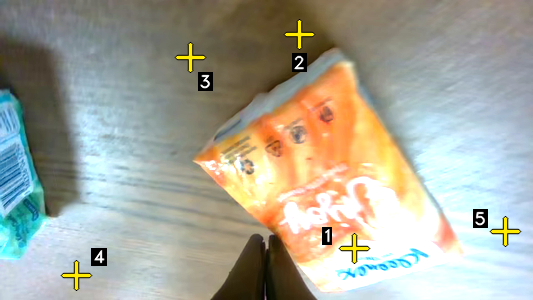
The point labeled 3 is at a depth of 9.1 cm.
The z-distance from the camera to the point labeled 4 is 16.8 cm.
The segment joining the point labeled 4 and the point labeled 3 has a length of 16.3 cm.
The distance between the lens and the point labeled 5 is 11.8 cm.
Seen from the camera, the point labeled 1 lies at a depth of 9.7 cm.
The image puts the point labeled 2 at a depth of 8.4 cm.
